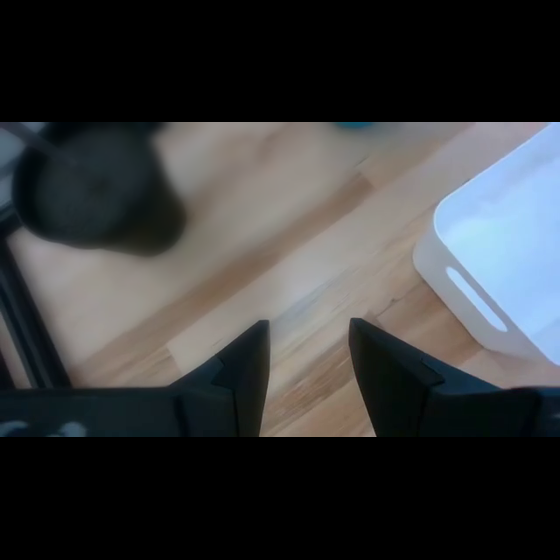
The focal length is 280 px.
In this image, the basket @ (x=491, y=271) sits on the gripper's right.
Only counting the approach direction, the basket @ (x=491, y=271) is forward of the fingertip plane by 16.9 cm.
